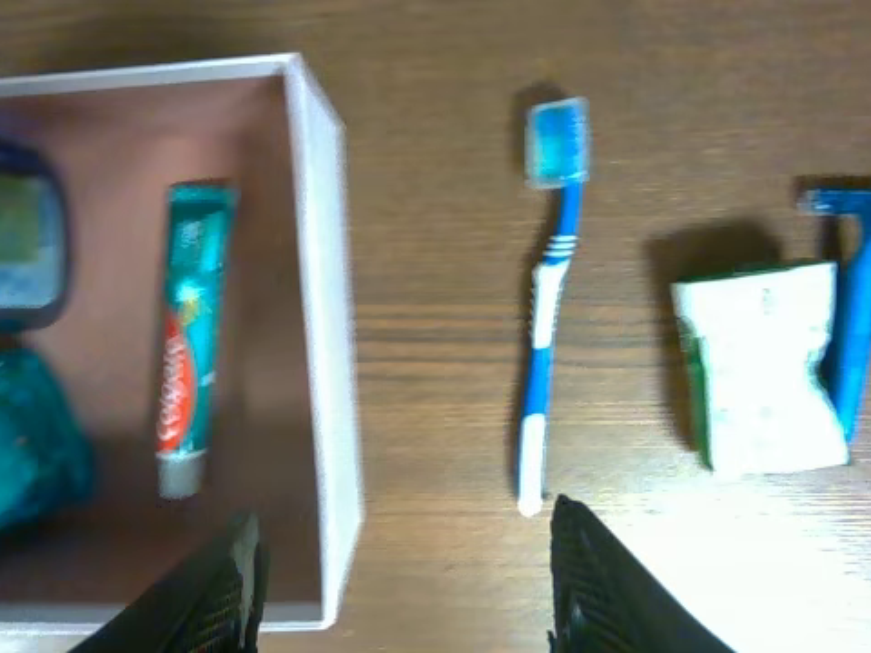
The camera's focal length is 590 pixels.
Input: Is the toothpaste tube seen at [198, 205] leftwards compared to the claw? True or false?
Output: True.
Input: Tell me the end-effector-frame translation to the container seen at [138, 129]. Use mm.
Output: Left 107 millimeters, then up 43 millimeters, then forward 195 millimeters.
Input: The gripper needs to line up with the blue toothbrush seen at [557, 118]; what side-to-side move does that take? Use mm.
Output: Right 75 millimeters.
